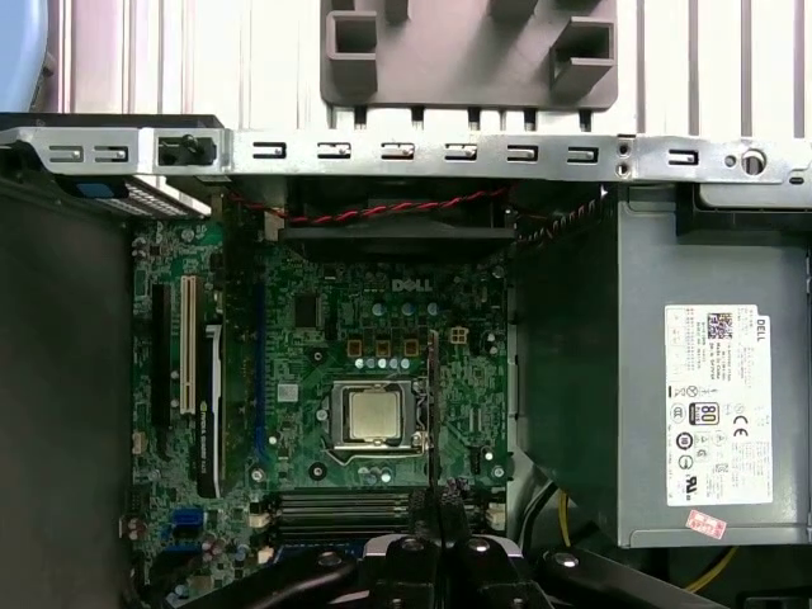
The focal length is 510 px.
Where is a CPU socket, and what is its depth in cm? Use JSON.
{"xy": [373, 418], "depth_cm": 32.4}
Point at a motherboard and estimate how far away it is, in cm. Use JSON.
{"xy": [302, 386], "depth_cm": 32.8}
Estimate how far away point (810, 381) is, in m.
0.20
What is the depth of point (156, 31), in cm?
34.0
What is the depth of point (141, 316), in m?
0.32
